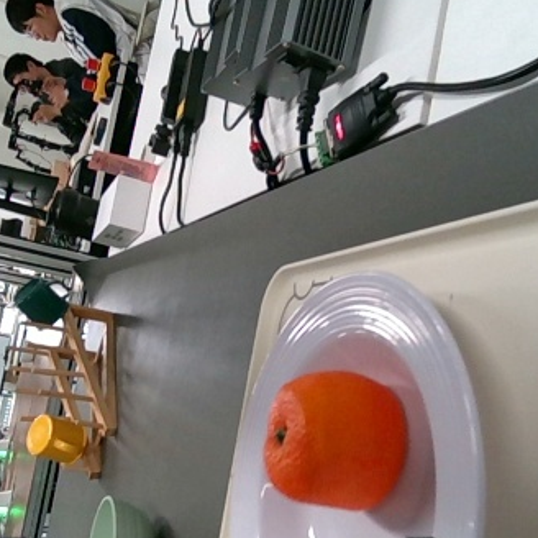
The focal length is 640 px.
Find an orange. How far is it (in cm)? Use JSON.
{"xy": [337, 432], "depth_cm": 29.4}
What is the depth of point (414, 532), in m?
0.299
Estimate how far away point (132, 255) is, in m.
1.156
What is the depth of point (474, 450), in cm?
24.0
